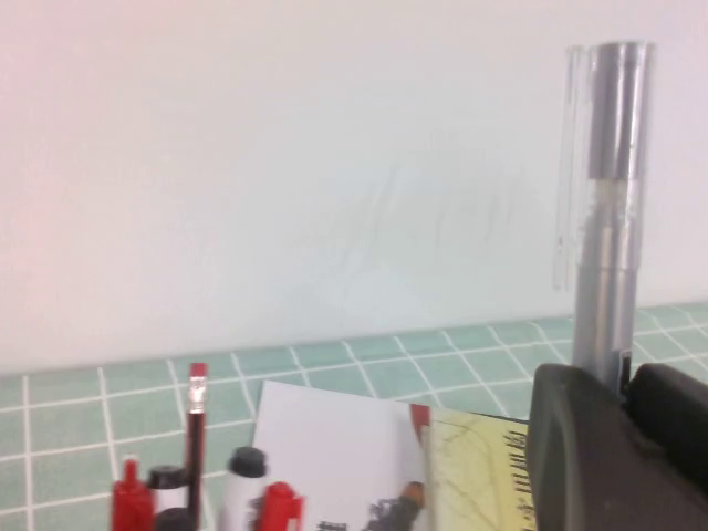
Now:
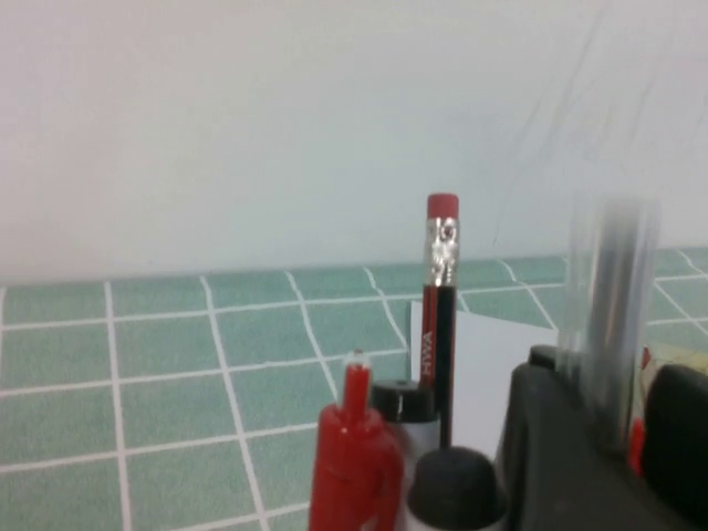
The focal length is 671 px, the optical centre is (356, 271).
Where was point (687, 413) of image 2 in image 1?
on the gripper
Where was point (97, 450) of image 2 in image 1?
[13, 506]
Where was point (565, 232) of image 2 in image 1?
[392, 318]
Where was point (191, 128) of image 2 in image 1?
[86, 265]
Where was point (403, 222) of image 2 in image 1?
[260, 319]
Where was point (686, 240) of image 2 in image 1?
[492, 318]
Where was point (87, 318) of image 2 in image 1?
[8, 406]
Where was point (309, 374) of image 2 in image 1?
[175, 443]
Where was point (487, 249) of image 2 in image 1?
[331, 334]
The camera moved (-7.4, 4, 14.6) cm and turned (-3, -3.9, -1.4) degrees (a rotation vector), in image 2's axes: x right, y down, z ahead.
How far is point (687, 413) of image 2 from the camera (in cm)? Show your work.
In image 1: it moves with the camera, so can't triangulate
Depth ≈ 10.6 cm
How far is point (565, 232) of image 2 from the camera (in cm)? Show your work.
In image 1: (392, 318)
Lens distortion: small
With the camera's turn undone = (392, 318) rotated by (3, 3.9, 1.4) degrees = (437, 284)
Parallax in x = 437 - 565 = -128 px
Pixels from centre = 437 - 356 = 81 px
Depth = (focal length × move right - pixels from centre × move ahead) / parallax = (671 × (-7.4) - 81 × 14.6) / (-128) = (-4965.4 - 1182.6) / (-128) = -6148 / (-128) = 48.0 cm
